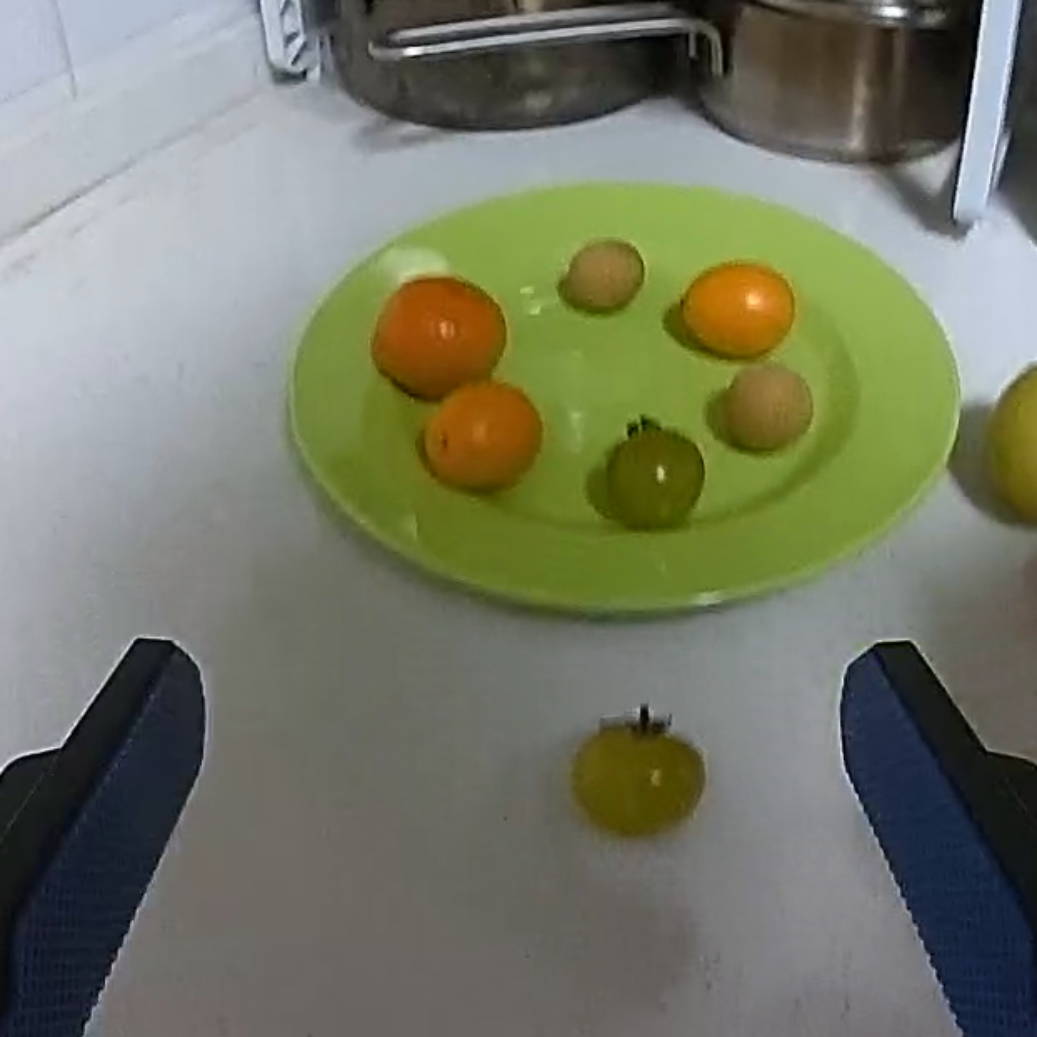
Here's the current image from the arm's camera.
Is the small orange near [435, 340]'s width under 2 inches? yes
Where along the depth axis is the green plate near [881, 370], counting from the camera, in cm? approximately 33.2 centimeters
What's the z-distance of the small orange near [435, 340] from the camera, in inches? approximately 12.8 inches
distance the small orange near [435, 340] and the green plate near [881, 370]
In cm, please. approximately 14.9 centimeters
